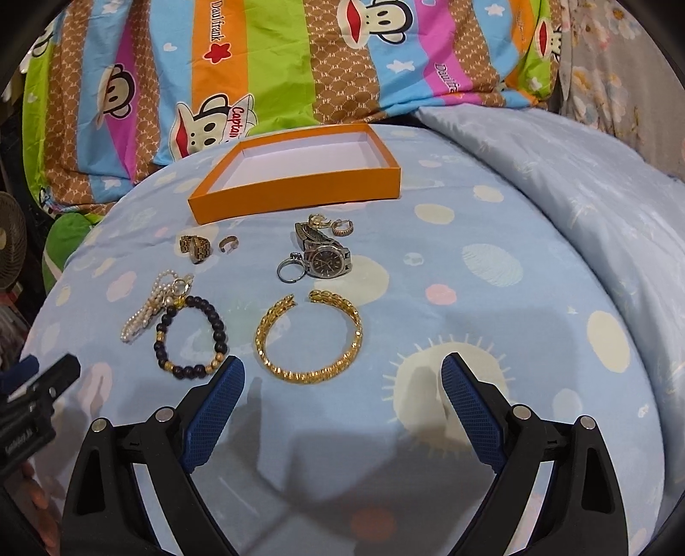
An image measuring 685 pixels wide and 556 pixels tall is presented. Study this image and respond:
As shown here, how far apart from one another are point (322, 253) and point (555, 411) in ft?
0.57

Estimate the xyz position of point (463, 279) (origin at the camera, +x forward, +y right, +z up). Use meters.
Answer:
(0.165, 0.080, 0.005)

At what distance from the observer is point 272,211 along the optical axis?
243mm

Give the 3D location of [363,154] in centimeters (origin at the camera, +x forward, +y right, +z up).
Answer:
(33.4, 2.6, 18.5)

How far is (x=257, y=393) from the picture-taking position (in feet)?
0.41

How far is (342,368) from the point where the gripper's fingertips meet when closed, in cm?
0.6

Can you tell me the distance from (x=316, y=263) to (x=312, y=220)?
0.197ft

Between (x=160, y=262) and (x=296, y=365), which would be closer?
(x=296, y=365)

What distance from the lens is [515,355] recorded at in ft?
0.41

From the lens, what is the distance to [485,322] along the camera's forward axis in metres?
0.14

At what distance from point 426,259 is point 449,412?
0.11m

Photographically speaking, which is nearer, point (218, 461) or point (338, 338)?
point (218, 461)

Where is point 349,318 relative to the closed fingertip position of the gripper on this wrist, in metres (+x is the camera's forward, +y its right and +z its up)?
(0.024, 0.002, 0.019)

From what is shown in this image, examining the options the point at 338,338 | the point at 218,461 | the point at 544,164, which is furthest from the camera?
the point at 544,164

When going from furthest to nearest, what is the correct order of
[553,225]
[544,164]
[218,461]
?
[544,164] → [553,225] → [218,461]

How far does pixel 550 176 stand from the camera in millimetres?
206

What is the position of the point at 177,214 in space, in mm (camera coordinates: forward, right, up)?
(272, -206, 90)

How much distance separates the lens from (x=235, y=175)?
0.33m

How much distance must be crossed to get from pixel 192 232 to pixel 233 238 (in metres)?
0.06

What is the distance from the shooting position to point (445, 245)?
0.19 meters

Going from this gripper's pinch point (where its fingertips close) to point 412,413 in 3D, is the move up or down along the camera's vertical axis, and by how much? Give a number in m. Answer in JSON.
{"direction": "down", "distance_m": 0.023}

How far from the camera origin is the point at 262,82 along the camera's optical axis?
1.418ft

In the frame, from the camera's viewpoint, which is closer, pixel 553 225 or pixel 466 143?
pixel 553 225

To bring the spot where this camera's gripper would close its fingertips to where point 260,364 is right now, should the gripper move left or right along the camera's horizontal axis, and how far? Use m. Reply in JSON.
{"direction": "left", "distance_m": 0.047}

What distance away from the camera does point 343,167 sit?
0.30 meters

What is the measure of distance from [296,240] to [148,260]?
0.16 meters

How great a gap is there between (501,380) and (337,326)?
9.8 centimetres
